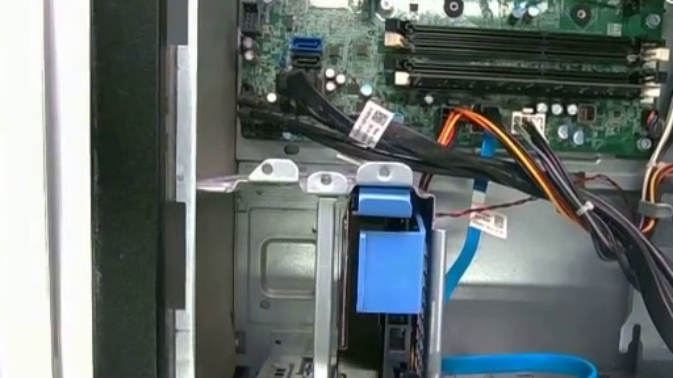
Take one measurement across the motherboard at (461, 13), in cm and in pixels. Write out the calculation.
Actual size ≈ 24.4 cm
Edge pixels: (241, 7), (663, 20)
Size in pixels = √((663 − 241)² + (20 − 7)²) = 422 px
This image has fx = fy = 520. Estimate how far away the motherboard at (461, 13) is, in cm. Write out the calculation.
Depth = focal length × actual size / size in pixels = 520 × 24.4 / 422 = 30.1 cm
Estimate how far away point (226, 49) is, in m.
0.264
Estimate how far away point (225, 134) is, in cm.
26.8
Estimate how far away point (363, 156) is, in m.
0.245
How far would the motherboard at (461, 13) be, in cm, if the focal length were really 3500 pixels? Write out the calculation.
Depth = focal length × actual size / size in pixels = 3500 × 24.4 / 422 = 202.4 cm
